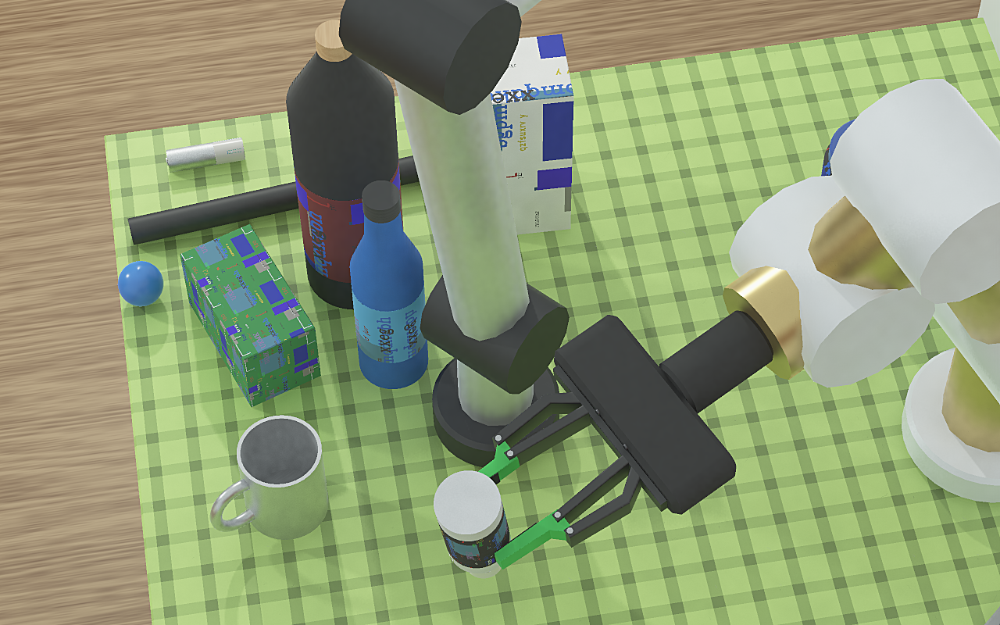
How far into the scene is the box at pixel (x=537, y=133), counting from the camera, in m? 2.07 m
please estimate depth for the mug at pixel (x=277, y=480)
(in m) 2.03 m
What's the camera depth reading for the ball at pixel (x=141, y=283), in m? 2.11 m
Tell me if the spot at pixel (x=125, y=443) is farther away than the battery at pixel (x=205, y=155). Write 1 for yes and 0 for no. 1
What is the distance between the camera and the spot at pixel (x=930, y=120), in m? 1.68 m
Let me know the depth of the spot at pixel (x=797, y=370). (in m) 1.79 m
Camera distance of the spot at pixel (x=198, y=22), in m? 3.35 m
